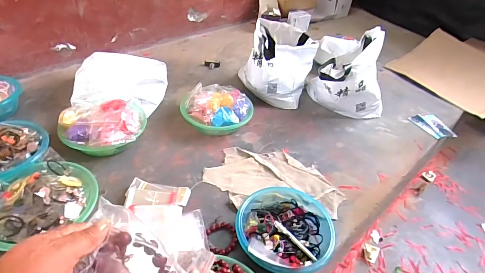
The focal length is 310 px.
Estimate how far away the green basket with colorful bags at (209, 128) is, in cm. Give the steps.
Edges: (179, 108), (253, 115)
Physical size ≈ 24.9 cm
Size in the image = sqrt((253 - 179)^2 + (115 - 108)^2) = 74 px
Distance from the camera = focal length * physical size / size in the image = 310 * 24.9 / 74 = 104.3 cm
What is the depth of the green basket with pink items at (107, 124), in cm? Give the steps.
Edges: (57, 134), (147, 119)
Physical size ≈ 27.0 cm
Size in the image = sqrt((147 - 57)^2 + (134 - 119)^2) = 91 px
Distance from the camera = focal length * physical size / size in the image = 310 * 27.0 / 91 = 92.0 cm
